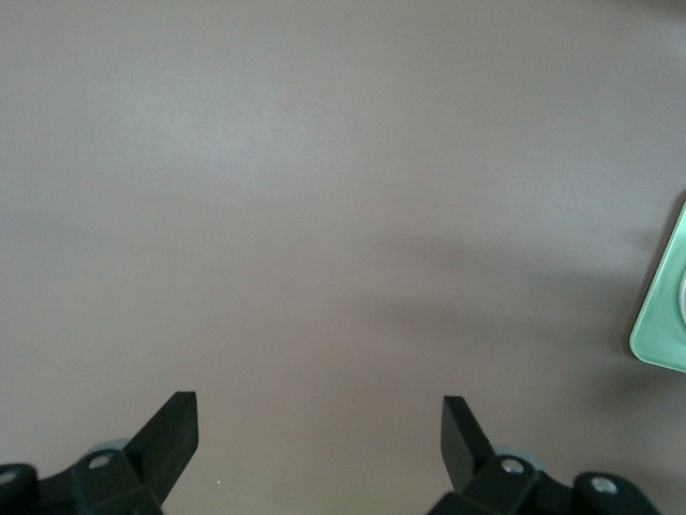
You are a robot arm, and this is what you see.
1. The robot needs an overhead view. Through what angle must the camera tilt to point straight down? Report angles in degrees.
9
